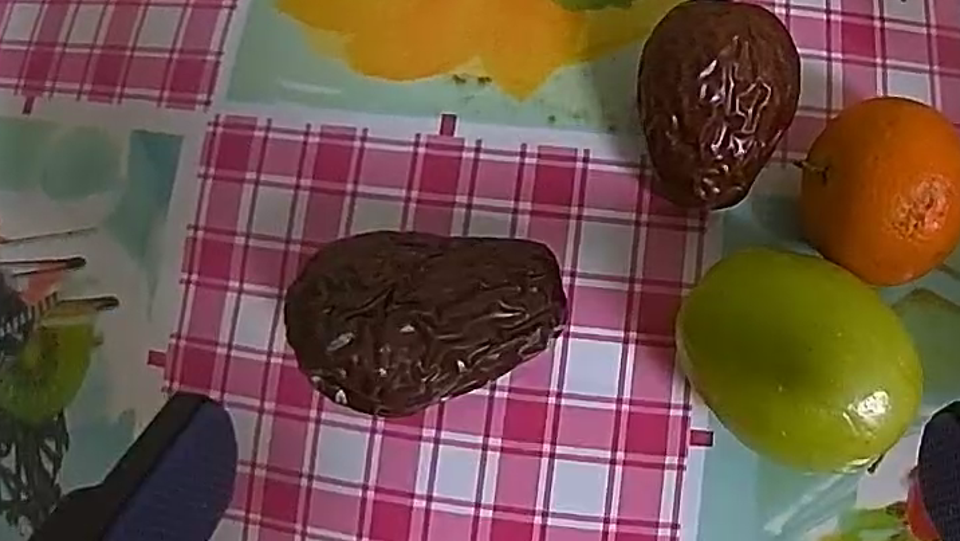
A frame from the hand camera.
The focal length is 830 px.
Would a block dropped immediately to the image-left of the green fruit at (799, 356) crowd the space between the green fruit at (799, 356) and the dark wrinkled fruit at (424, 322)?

Yes

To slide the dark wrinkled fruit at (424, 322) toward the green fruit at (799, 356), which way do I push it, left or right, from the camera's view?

Right

